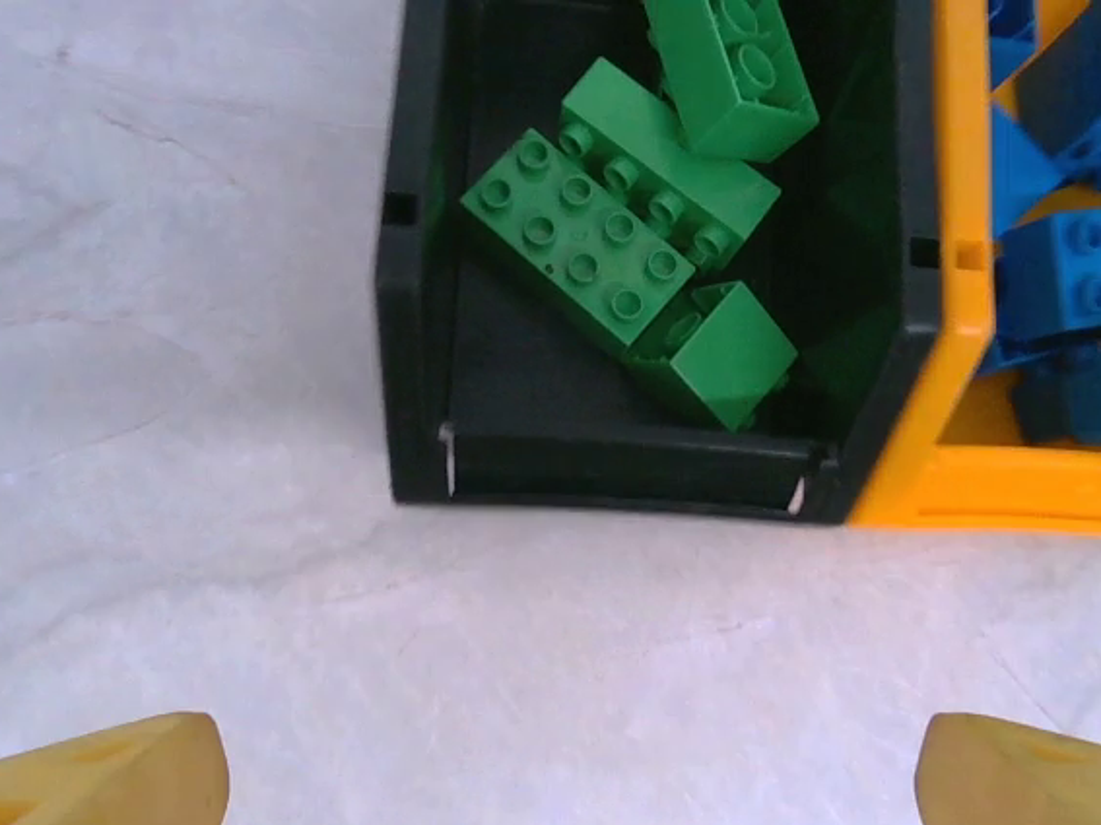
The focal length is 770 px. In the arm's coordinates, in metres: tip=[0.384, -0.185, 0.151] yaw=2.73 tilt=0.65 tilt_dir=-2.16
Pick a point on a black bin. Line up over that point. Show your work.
Black bin: pixel (412, 292)
Going straight down, the gripper lands at: (509, 671)
Error right in the image ≈ -0.025 m
Error up in the image ≈ 0.080 m
Image right, in the arm's axes = (cos(yaw), sin(yaw)) = (cos(2.73), sin(2.73)) = (-0.916, 0.400)
Image up, in the arm's axes = (-sin(yaw), cos(yaw)) = (-0.400, -0.916)
Move = error right × image right + error up × image up = -0.025 × (-0.916, 0.400) + 0.080 × (-0.400, -0.916) = (-0.009, -0.083) m
Target = tip + move = (0.384, -0.185) + (-0.009, -0.083) = (0.375, -0.268) m
Length of the move = √((-0.009)² + (-0.083)²) = 0.083 m
Already lined up (within 0.02 m)? 0.083 ≥ 0.02, so no
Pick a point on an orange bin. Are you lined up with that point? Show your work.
Orange bin: pixel (956, 292)
Going straight down, the gripper lands at: (509, 671)
Error right in the image ≈ 0.090 m
Error up in the image ≈ 0.083 m
Image right, in the arm's axes = (cos(yaw), sin(yaw)) = (cos(2.73), sin(2.73)) = (-0.916, 0.400)
Image up, in the arm's axes = (-sin(yaw), cos(yaw)) = (-0.400, -0.916)
Move = error right × image right + error up × image up = 0.090 × (-0.916, 0.400) + 0.083 × (-0.400, -0.916) = (-0.116, -0.040) m
Target = tip + move = (0.384, -0.185) + (-0.116, -0.040) = (0.268, -0.225) m
Length of the move = √((-0.116)² + (-0.040)²) = 0.123 m
Lined up (within 0.02 m)? 0.123 ≥ 0.02, so no
